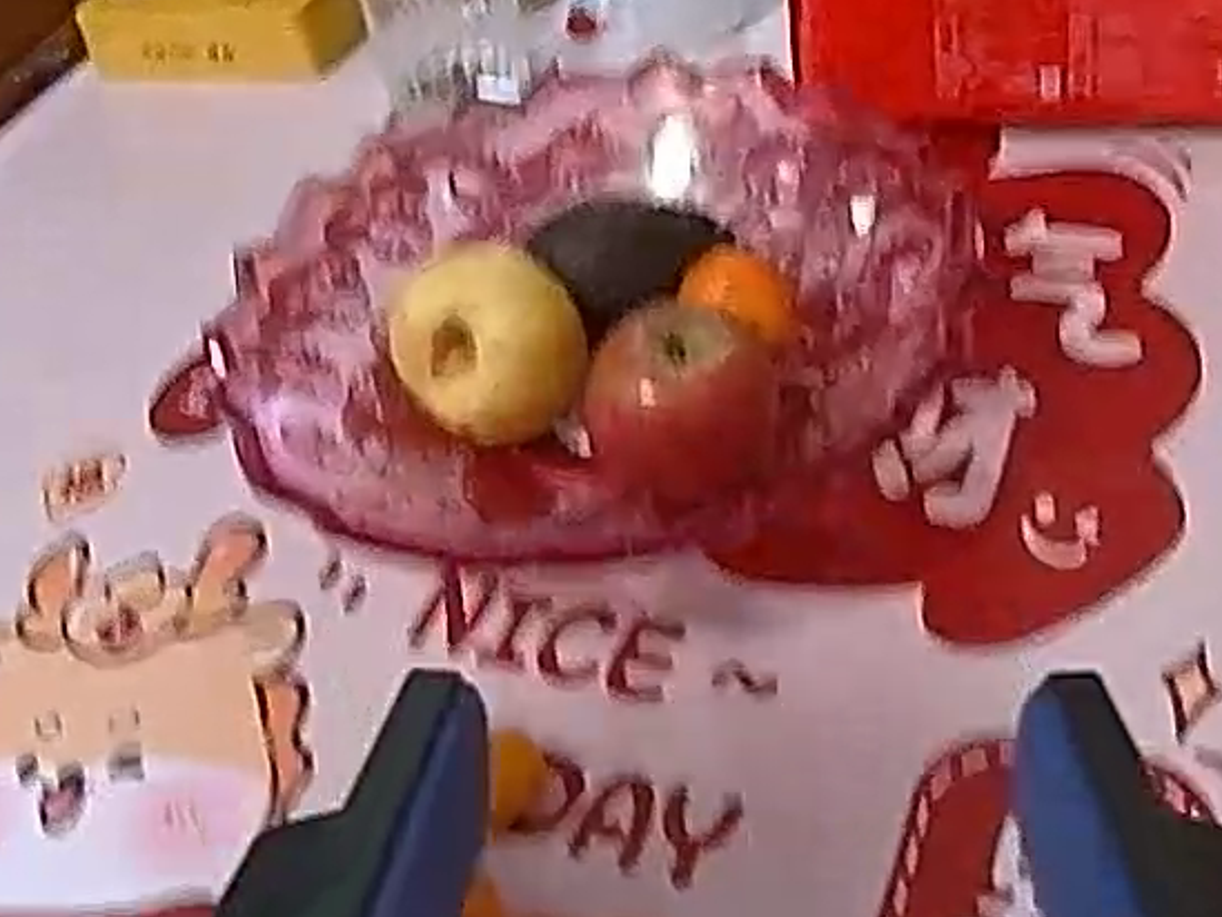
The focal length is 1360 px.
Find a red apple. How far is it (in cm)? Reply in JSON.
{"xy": [677, 388], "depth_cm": 42.7}
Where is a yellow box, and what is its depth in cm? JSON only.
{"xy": [208, 5], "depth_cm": 72.4}
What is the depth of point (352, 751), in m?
0.405
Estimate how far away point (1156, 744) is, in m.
0.380
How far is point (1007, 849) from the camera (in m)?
0.362
